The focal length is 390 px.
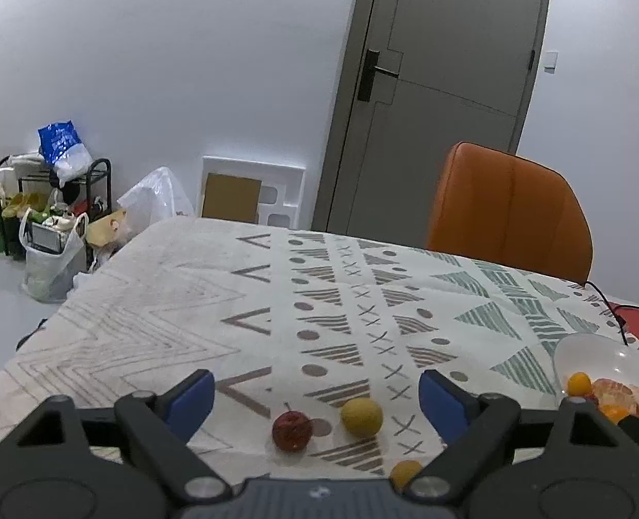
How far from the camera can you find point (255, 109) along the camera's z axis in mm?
1551

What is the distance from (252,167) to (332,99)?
1.487ft

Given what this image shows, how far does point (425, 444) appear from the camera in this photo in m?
0.234

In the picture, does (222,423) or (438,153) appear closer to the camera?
(222,423)

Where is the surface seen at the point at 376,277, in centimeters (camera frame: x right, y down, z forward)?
(6.5, 2.0, 43.7)

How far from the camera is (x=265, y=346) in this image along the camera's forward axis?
0.293 metres

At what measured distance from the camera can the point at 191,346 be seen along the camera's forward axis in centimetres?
27.8

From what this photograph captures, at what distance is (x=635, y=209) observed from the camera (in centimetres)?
89.9

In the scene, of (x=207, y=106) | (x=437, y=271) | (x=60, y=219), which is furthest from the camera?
(x=207, y=106)

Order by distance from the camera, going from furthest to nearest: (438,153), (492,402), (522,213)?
(438,153), (522,213), (492,402)

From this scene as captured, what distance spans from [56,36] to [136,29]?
0.463 m

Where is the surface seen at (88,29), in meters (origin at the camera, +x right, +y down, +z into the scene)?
(-1.066, -1.094, 1.315)

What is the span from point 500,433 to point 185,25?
1781mm

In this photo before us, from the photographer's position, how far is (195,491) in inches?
2.17

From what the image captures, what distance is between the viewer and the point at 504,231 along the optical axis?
0.814 meters

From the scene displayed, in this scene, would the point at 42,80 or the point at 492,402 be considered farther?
the point at 42,80

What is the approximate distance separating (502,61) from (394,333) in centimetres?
168.4

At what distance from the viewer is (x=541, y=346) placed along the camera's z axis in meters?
0.361

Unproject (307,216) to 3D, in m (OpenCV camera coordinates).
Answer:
(-0.053, -0.195, 1.750)

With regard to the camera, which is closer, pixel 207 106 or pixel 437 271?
pixel 437 271

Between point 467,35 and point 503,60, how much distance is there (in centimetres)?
20.7

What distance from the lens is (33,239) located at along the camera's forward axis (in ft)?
4.277

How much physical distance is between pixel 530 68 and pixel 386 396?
5.994 feet
